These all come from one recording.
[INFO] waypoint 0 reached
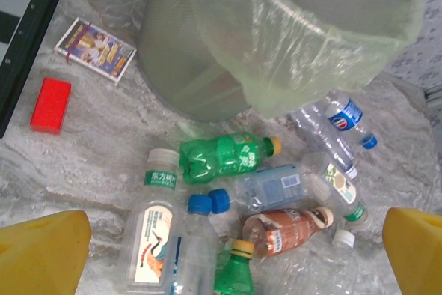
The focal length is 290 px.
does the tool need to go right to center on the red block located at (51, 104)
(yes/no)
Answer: No.
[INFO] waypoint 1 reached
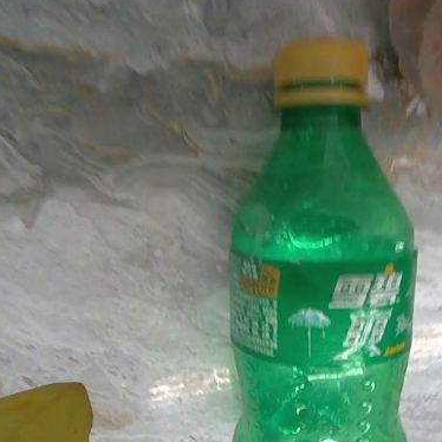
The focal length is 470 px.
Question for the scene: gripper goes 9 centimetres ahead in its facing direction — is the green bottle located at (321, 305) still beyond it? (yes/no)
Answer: No.
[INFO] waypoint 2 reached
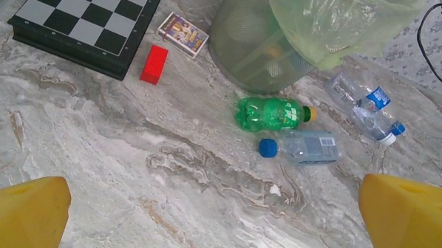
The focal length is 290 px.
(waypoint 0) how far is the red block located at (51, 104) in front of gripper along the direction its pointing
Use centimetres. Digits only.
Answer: 24.1
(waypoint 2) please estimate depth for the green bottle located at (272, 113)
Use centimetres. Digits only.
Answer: 50.2
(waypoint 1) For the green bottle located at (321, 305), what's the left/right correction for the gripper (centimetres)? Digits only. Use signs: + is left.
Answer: -1.0
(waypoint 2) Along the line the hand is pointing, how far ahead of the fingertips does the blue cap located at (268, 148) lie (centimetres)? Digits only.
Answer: 32.2
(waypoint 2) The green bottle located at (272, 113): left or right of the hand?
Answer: right
